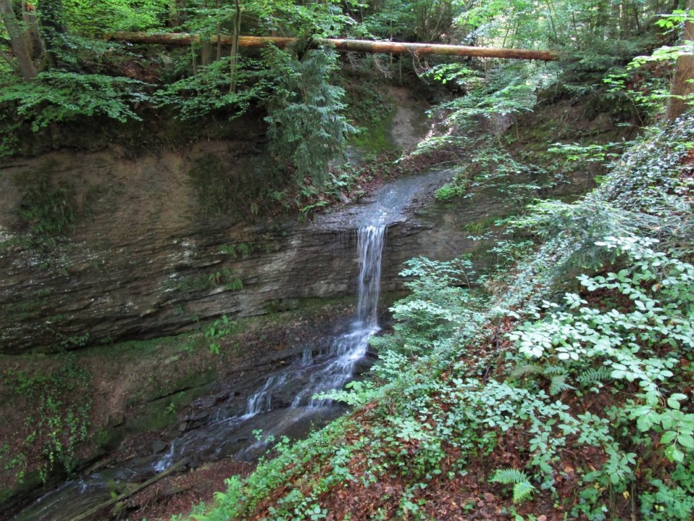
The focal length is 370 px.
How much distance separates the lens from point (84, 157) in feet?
25.3

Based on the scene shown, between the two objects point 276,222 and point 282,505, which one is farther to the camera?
point 276,222

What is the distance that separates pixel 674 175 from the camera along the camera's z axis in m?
4.23

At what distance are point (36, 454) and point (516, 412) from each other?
809 centimetres

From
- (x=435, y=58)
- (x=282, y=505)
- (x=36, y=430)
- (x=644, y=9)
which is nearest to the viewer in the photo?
(x=282, y=505)

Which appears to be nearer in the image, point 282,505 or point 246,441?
point 282,505

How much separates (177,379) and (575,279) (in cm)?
764

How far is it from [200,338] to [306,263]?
2.96 meters

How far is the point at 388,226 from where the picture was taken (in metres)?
9.12

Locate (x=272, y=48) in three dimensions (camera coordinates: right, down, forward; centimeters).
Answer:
(-147, -419, 741)

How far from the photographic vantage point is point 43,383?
7.21 m

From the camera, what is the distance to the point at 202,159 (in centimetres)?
876

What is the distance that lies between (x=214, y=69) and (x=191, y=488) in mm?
7856

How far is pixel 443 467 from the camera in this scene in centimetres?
300

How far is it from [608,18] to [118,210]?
1134 centimetres

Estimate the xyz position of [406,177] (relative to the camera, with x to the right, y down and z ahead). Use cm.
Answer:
(184, -258, 1162)

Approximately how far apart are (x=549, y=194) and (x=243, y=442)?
26.9 ft

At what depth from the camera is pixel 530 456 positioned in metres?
2.81

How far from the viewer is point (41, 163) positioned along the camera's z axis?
291 inches

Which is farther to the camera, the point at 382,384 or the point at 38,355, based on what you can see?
the point at 38,355

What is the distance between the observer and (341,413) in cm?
686

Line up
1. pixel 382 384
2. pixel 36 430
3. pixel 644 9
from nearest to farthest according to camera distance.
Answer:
pixel 382 384, pixel 36 430, pixel 644 9

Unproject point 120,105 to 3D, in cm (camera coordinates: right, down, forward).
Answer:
(-418, -286, 690)
